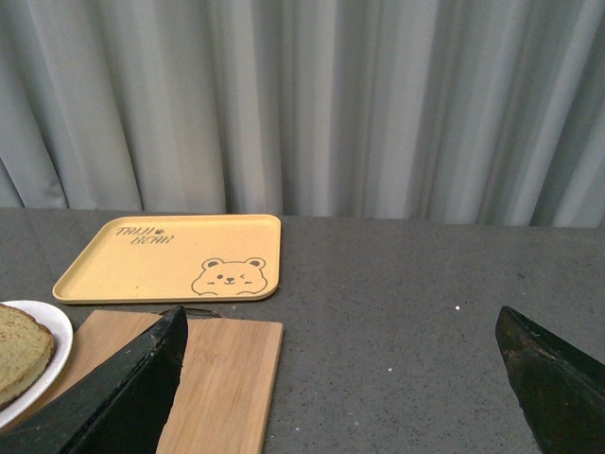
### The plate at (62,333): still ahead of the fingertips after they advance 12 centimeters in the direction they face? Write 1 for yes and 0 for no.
1

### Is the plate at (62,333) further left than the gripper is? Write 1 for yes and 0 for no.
1

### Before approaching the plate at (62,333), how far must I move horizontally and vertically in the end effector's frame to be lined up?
left by 28.6 centimeters and down by 24.7 centimeters

